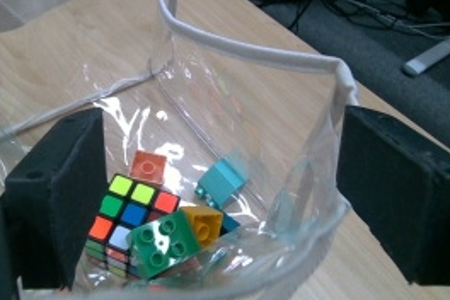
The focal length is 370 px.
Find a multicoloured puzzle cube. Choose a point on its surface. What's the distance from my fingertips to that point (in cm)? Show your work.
Where the fingertips would meet: at (219, 125), depth ≈ 11.2 cm
Multicoloured puzzle cube: at (137, 201), depth ≈ 27.8 cm
Forward = object depth - fingertip depth = 27.8 - 11.2 = 16.6 cm
Right of the fingertips ≈ -4.9 cm
Down from the fingertips ≈ 6.7 cm
Distance = √(forward² + right² + down²) = √(16.6² + (-4.9)² + 6.7²) = 18.6 cm
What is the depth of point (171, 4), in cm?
34.8
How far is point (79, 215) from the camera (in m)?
0.078
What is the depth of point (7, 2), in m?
0.239
